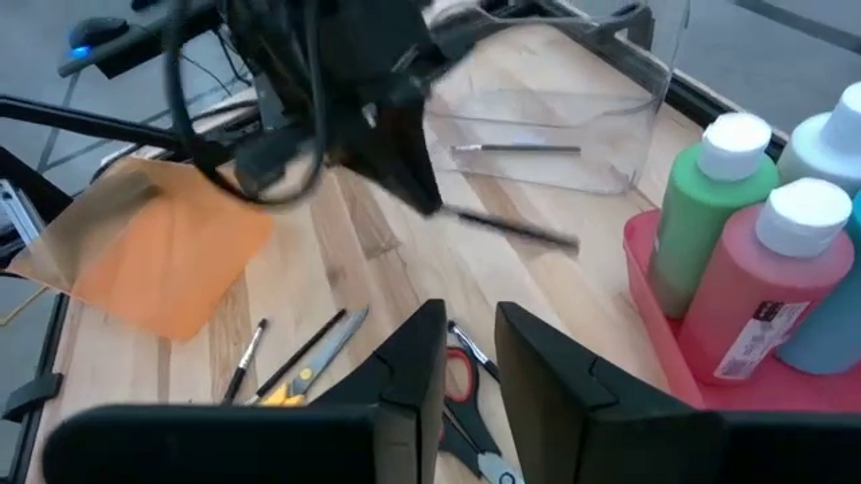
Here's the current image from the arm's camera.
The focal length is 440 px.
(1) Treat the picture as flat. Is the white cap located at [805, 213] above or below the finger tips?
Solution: above
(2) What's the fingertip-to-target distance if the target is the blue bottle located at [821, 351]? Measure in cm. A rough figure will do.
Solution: ~27cm
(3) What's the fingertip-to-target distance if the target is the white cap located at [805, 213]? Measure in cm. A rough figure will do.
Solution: ~16cm
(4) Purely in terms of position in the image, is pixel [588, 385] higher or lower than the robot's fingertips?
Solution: lower
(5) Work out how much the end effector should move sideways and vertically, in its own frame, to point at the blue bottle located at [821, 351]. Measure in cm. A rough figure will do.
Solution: right 22cm, down 9cm
